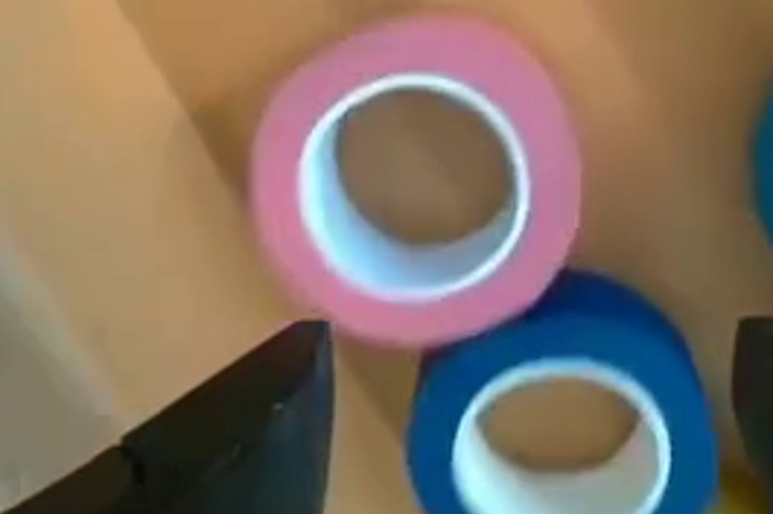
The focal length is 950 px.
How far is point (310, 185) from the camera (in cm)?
17.4
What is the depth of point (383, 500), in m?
0.223
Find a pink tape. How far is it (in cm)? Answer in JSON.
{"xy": [404, 293], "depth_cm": 17.8}
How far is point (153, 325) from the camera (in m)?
0.212
